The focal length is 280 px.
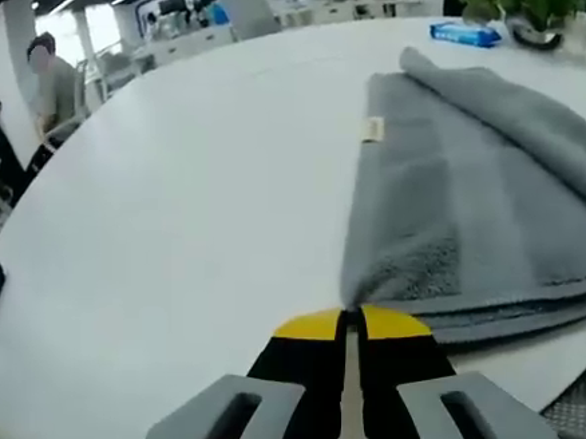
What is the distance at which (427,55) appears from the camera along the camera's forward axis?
0.411 meters

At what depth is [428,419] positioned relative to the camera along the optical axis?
0.153 ft

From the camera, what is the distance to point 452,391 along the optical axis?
0.174ft

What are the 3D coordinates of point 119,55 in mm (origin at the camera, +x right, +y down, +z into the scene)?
(-1706, -1410, 1953)

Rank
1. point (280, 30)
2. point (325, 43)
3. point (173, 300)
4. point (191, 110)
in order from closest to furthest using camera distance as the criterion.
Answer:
point (173, 300), point (191, 110), point (325, 43), point (280, 30)

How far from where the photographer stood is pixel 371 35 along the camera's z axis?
1.988 feet

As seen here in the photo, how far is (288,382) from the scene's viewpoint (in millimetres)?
68

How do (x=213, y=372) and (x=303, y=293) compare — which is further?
(x=303, y=293)

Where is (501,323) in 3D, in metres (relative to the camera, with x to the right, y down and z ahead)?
(0.089, 0.050, 0.096)

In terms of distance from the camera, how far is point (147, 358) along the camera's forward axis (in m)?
0.129

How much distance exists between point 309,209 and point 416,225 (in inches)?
2.78

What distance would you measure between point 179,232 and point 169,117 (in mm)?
278

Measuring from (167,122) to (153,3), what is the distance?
6.217m

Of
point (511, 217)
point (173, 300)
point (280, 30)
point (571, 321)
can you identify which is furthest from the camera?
point (280, 30)

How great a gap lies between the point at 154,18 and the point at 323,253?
6470 mm

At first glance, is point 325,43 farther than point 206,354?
Yes

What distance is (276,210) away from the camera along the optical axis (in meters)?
0.190

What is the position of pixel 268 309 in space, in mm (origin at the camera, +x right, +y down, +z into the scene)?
(-14, 46, 139)

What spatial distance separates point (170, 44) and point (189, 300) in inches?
111.12

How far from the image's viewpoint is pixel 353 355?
11.3cm

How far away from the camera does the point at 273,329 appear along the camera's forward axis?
0.131 meters

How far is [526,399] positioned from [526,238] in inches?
3.37

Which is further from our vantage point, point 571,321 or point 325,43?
point 325,43
